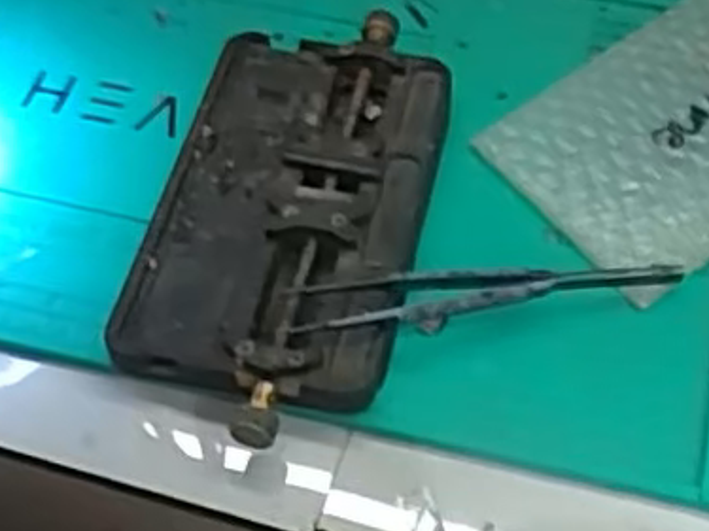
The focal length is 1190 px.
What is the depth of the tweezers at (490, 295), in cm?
38.7
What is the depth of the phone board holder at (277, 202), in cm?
41.1
